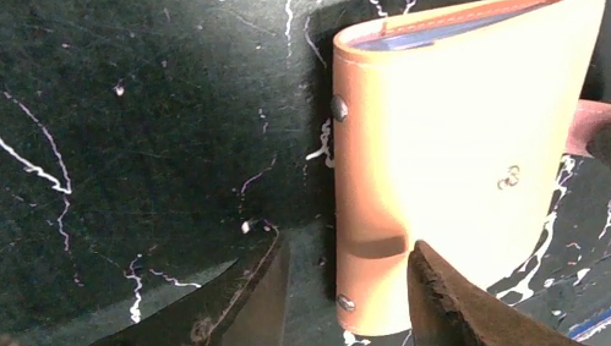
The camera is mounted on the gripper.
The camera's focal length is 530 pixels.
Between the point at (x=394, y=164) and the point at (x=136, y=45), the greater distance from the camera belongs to the point at (x=394, y=164).
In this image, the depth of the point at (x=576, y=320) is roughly 30.2 centimeters.
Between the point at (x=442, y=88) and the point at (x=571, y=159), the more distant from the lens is the point at (x=571, y=159).
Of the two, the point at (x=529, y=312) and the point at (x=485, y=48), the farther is the point at (x=529, y=312).
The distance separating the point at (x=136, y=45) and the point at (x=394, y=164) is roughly 6.4 centimeters.
